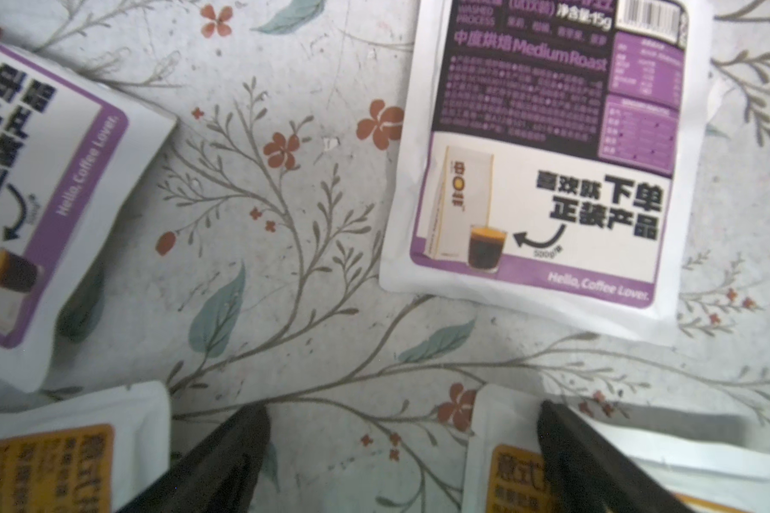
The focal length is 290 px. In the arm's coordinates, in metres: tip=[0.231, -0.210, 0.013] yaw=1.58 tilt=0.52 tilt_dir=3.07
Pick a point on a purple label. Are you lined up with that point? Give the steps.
Purple label: at (96, 148)
Spot straight below the gripper: (399, 417)
Offset right in the image ≈ -0.094 m
Offset up in the image ≈ 0.082 m
Image right, in the arm's axes = (cos(yaw), sin(yaw)) = (cos(1.58), sin(1.58)) = (-0.009, 1.000)
Image up, in the arm's axes = (-sin(yaw), cos(yaw)) = (-1.000, -0.009)
Move = offset right × image right + offset up × image up = -0.094 × (-0.009, 1.000) + 0.082 × (-1.000, -0.009) = (-0.081, -0.095) m
Target = tip + move = (0.231, -0.210) + (-0.081, -0.095) = (0.150, -0.305) m
Distance to move = √((-0.081)² + (-0.095)²) = 0.125 m
Lined up (within 0.02 m)? 0.125 ≥ 0.02, so no
